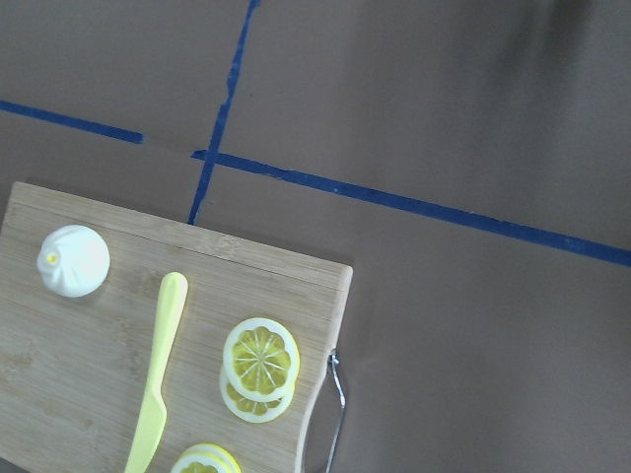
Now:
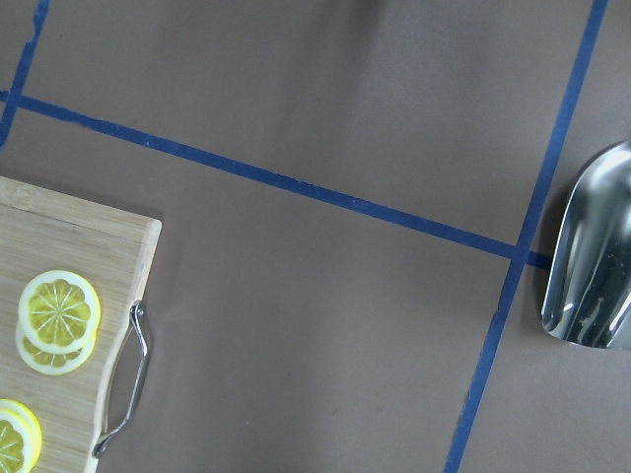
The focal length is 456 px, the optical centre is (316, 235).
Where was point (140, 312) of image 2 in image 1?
[336, 362]
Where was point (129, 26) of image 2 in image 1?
[315, 79]
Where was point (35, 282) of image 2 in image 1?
[238, 329]
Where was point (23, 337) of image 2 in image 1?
[227, 383]
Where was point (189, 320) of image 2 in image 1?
[385, 370]
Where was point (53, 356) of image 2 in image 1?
[255, 403]
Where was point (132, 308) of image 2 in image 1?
[329, 357]
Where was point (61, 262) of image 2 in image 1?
[260, 310]
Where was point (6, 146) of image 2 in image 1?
[205, 200]
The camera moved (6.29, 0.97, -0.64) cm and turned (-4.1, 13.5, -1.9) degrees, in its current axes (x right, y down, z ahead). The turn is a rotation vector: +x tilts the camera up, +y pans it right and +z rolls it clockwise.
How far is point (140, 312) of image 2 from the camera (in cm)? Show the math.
Same point in image 1: (336, 362)
Lens distortion: small
Without the rotation = (336, 362) rotated by (4.1, -13.5, 1.9) degrees = (224, 328)
Parallax in x = 224 - 140 = 84 px
Pixels from centre = 224 - 316 = -92 px
Depth = (focal length * move right - pixels from centre * move ahead) / parallax = (456 * 6.29 - (-92) * (-0.64)) / 84 = (2868.24 - 58.88) / 84 = 2809.36 / 84 = 33.4 cm
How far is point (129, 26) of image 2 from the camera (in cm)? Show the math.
Same point in image 1: (315, 79)
Lens distortion: small
Without the rotation = (315, 79) rotated by (4.1, -13.5, 1.9) degrees = (210, 35)
Parallax in x = 210 - 129 = 81 px
Pixels from centre = 210 - 316 = -106 px
Depth = (focal length * move right - pixels from centre * move ahead) / parallax = (456 * 6.29 - (-106) * (-0.64)) / 81 = (2868.24 - 67.84) / 81 = 2800.4 / 81 = 34.6 cm
